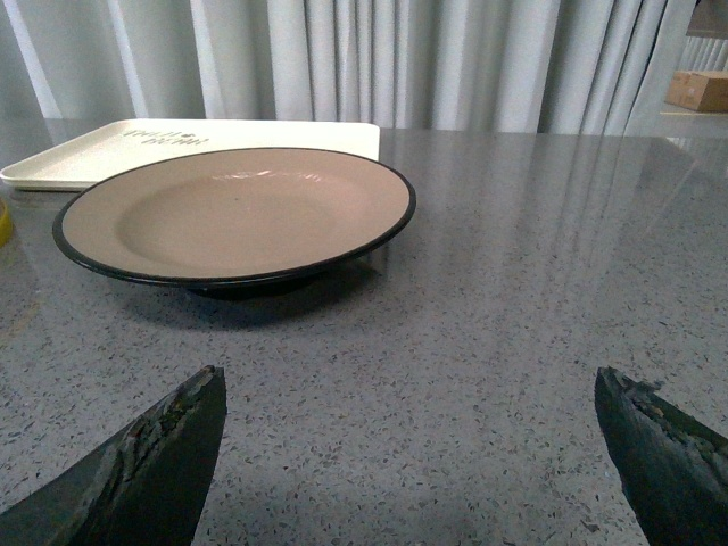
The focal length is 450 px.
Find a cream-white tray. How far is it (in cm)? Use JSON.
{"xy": [120, 147], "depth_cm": 57.3}
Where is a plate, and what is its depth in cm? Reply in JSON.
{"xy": [262, 215], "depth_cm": 34.7}
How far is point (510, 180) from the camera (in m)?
0.481
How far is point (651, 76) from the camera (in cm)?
61.5
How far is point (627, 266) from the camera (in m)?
0.319
